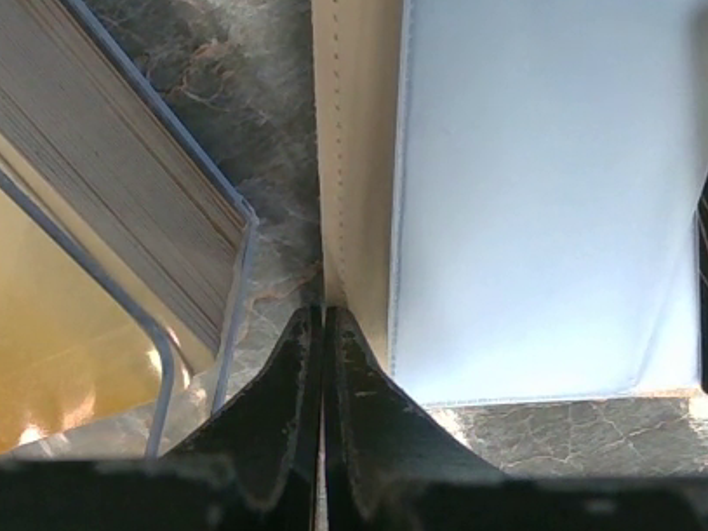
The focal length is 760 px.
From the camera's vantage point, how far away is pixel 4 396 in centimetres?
11.6

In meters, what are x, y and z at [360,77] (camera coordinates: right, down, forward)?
(0.001, -0.029, 0.116)

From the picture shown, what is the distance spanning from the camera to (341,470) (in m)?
0.077

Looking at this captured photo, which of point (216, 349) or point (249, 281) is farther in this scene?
point (249, 281)

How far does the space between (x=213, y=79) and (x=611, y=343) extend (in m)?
0.089

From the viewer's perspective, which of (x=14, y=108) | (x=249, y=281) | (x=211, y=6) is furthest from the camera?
(x=249, y=281)

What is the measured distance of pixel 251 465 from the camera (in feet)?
0.254

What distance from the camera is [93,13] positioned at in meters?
0.114

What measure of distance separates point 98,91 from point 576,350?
3.87 inches

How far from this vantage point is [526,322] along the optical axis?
0.142 meters

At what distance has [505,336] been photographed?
144 millimetres

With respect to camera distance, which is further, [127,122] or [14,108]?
[127,122]

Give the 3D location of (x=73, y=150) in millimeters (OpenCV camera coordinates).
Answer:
(-38, -15, 99)

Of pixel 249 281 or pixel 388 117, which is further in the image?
pixel 249 281

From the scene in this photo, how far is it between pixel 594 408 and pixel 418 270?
0.061 m

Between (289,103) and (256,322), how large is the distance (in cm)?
5.1

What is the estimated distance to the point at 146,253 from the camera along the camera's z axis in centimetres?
10.5

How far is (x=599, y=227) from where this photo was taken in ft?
0.421

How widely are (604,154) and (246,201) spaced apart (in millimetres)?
62

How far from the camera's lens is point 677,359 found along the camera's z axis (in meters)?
0.150

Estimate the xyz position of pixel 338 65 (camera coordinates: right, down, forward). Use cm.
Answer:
(-0.3, -3.1, 11.5)

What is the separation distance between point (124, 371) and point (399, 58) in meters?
0.062

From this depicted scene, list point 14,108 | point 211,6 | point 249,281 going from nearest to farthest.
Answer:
point 14,108, point 211,6, point 249,281
